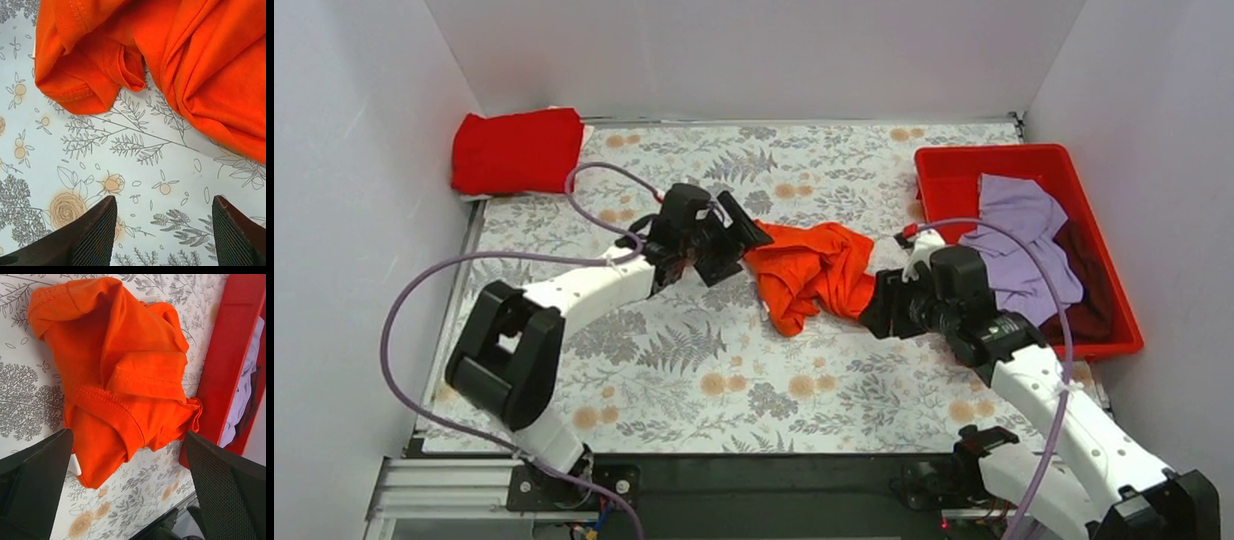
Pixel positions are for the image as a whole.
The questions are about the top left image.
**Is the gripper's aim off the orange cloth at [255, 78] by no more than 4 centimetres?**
nope

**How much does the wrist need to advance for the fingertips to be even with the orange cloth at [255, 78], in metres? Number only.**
0.107

